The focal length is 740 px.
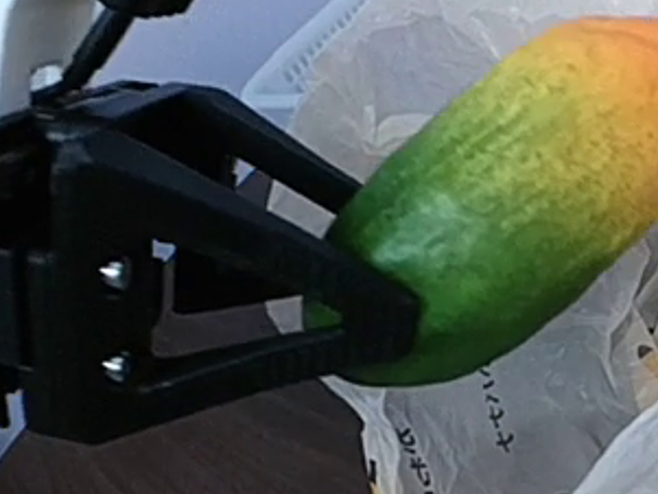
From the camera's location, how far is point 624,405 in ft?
1.046

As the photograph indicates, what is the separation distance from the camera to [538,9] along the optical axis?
239 mm

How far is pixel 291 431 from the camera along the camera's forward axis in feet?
1.428

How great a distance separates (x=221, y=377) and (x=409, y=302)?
44 mm

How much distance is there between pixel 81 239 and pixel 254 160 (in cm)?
7.0

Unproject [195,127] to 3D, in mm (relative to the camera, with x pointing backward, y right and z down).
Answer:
(-200, -37, -32)

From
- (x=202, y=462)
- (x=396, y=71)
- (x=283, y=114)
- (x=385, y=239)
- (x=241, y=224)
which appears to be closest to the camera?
(x=241, y=224)

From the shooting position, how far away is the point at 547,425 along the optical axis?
0.328m

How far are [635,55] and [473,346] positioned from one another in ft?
0.261

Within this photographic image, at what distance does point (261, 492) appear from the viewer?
41.2cm

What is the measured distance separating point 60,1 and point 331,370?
10.9 centimetres

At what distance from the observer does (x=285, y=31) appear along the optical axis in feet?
2.498

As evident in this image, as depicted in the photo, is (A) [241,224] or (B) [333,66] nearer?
(A) [241,224]

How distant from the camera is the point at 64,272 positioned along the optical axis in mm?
144

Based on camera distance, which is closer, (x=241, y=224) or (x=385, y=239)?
(x=241, y=224)

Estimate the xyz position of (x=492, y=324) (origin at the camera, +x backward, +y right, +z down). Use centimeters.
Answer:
(-16.4, 3.7, 1.7)

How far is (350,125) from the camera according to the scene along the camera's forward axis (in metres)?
0.279

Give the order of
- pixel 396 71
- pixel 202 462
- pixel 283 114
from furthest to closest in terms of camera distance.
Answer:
pixel 283 114
pixel 202 462
pixel 396 71

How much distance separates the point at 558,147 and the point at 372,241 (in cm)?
4.8

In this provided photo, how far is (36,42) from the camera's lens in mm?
166

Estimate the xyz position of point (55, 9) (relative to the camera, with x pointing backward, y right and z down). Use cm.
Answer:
(-16.6, -6.7, -5.7)

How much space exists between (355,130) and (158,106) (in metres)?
0.111
